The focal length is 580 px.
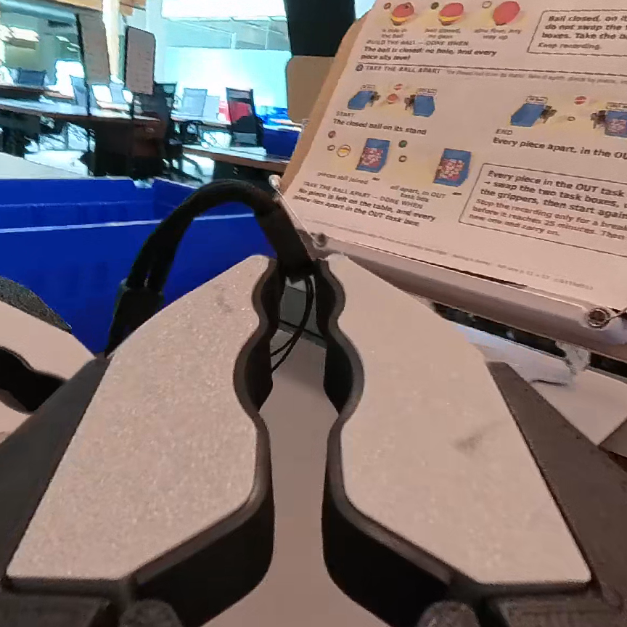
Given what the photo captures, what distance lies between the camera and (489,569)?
0.07 m

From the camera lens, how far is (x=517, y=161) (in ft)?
1.27

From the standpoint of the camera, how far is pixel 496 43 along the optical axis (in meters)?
0.42

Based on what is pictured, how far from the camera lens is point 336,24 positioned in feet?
6.25

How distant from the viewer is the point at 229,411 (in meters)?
0.09

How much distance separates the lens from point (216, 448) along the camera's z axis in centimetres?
8.0

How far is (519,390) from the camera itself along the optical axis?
91 mm

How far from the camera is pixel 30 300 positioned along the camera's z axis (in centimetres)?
21.4
